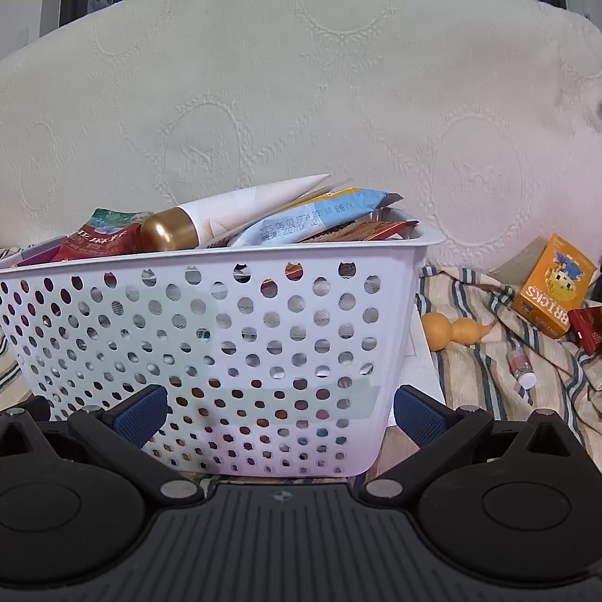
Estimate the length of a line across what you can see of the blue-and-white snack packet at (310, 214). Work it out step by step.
Real size ~ 2.2 cm
Edge pixels: (307, 203), (318, 234)
Size in the image = sqrt((318 - 307)**2 + (234 - 203)**2) = 33 px
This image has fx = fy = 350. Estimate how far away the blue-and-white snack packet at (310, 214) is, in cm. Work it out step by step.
Distance from the camera = focal length * real size / size in the image = 350 * 2.2 / 33 = 23.3 cm
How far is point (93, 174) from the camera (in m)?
0.50
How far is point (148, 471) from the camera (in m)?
0.06
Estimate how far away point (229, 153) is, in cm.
44.7
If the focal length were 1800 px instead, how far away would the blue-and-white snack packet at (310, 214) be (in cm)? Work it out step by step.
Distance from the camera = focal length * real size / size in the image = 1800 * 2.2 / 33 = 120.0 cm
